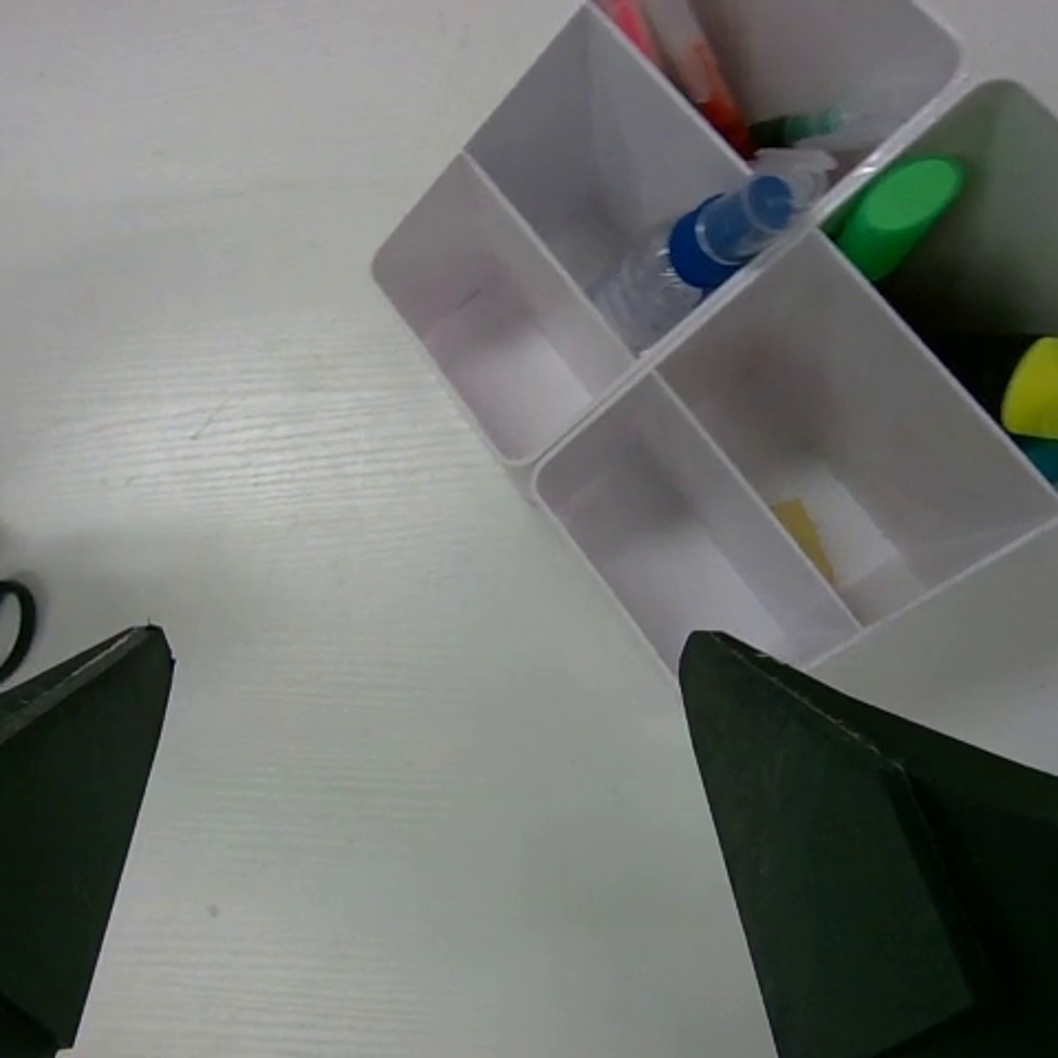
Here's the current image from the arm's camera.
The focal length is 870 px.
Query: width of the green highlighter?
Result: 1.8 centimetres
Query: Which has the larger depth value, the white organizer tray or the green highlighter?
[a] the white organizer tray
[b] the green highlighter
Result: a
